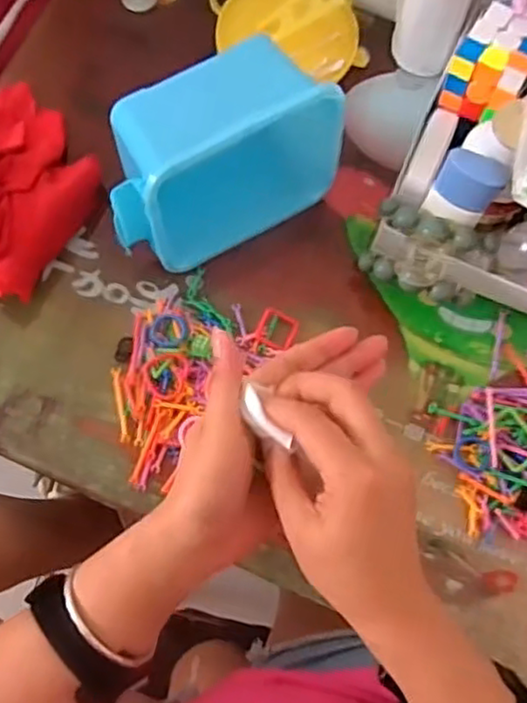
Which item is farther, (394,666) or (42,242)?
(42,242)

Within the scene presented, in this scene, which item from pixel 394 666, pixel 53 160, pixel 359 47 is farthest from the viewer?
pixel 359 47

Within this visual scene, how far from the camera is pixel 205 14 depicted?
0.681 m

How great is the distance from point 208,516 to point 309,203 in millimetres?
348

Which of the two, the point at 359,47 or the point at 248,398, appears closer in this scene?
the point at 248,398

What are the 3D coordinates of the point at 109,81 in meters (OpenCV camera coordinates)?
(-0.146, -0.252, 0.661)

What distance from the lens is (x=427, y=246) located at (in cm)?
54.8

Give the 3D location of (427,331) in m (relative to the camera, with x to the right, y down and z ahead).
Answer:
(0.139, -0.016, 0.602)

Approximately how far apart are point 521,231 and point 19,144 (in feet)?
1.404

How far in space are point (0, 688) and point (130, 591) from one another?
0.080 m

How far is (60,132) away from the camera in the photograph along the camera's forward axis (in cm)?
62.7

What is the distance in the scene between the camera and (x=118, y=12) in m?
0.682

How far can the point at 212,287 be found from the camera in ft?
1.954

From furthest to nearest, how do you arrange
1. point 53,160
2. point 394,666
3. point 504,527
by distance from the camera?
point 53,160 → point 504,527 → point 394,666

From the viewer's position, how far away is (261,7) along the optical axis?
2.169ft

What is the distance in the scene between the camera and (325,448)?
33.5 centimetres

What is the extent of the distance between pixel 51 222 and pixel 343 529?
1.226 ft

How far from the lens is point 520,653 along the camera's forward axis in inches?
20.24

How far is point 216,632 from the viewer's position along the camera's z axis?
790 mm

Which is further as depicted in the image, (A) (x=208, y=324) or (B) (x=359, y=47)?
(B) (x=359, y=47)

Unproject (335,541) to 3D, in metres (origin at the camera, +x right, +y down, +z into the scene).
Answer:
(0.034, 0.092, 0.326)

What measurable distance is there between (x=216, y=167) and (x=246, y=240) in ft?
0.327

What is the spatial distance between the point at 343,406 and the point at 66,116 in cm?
43.7
